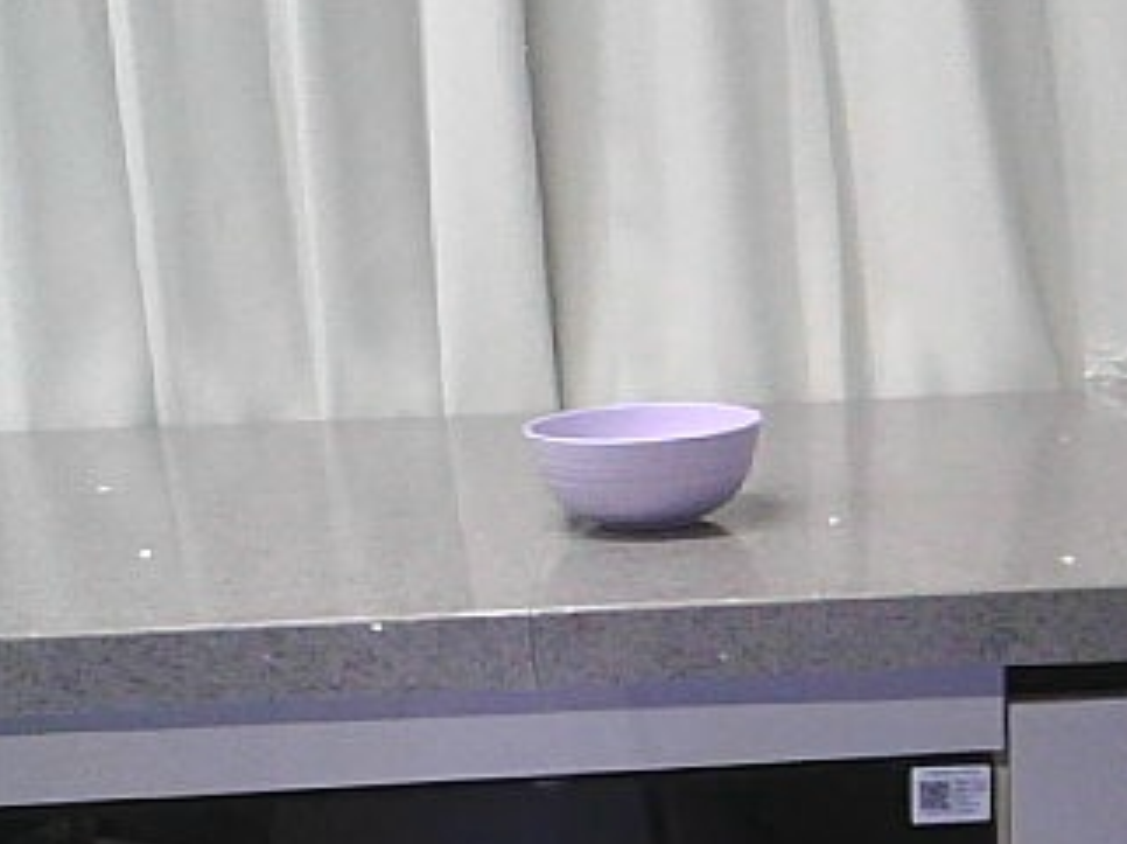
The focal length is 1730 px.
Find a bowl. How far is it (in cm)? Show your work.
Pixel: (624, 464)
Edges: (540, 465), (747, 465)
Size in pixels = 747 − 540 = 207 px
Real size ≈ 11.1 cm
Depth = focal length × real size ÷ size in pixels = 1730 × 11.1 ÷ 207 = 92.8 cm
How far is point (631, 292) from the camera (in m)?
1.407
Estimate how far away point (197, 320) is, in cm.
138.7
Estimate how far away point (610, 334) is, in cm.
141.4
